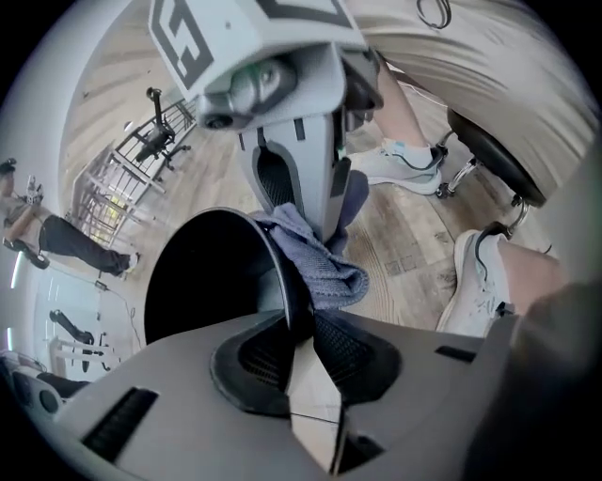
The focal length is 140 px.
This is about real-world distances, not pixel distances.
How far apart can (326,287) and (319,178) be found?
0.078m

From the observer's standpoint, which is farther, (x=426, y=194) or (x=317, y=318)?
(x=426, y=194)

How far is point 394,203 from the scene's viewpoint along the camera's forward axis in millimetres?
326

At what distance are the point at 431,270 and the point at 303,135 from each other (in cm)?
35.2

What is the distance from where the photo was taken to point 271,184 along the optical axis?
0.122m

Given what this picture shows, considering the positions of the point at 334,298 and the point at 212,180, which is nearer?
the point at 334,298

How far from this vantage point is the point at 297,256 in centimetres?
10.7

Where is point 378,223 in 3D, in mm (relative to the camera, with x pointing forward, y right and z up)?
(321, 187, 42)

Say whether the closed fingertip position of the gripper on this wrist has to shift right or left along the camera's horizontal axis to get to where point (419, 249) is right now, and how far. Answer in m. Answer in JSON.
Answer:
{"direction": "right", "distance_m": 0.256}

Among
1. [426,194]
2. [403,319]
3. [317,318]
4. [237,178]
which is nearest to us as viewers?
[317,318]

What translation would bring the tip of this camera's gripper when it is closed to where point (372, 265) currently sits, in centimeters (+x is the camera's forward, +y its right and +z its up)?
(18.2, 14.6, -0.2)

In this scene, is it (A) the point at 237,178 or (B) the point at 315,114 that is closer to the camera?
(B) the point at 315,114

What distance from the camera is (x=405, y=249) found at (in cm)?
27.8

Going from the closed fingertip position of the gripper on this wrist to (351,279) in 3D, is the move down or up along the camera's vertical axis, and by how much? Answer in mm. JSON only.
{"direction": "up", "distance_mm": 21}

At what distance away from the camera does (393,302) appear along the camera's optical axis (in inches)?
9.75

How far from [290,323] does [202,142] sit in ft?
6.698

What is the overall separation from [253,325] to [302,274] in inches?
1.95

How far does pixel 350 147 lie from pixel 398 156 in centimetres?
25.0

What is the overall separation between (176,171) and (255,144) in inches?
74.54

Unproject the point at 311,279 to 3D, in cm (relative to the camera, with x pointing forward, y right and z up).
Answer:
(10.5, 0.7, -3.0)

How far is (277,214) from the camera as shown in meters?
0.114

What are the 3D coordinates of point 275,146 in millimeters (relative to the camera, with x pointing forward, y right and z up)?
(81, -17, 61)

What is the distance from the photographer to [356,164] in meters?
0.364

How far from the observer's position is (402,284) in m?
0.255

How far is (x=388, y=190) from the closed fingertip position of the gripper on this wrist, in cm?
38.0

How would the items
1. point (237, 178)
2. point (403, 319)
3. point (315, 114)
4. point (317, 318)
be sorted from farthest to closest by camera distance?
point (237, 178) → point (403, 319) → point (317, 318) → point (315, 114)

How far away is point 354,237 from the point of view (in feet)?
1.078
